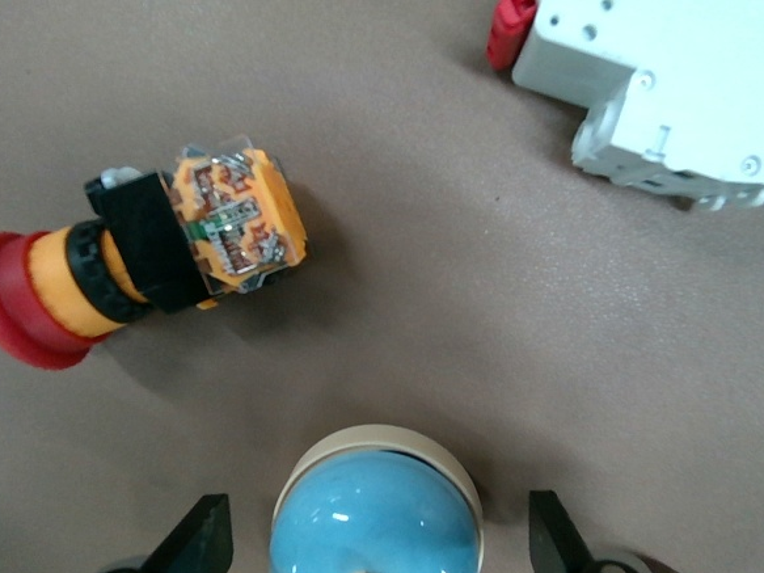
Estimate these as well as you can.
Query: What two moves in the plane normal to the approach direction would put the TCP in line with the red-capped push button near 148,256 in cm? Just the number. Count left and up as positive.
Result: (5.3, 7.9)
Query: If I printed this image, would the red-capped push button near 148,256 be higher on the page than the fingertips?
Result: yes
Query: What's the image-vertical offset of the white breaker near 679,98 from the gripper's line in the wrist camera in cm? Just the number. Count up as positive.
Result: 11.1
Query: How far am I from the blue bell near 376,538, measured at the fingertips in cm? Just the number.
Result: 4.0
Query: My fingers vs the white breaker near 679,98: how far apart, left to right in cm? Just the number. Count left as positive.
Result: -6.6
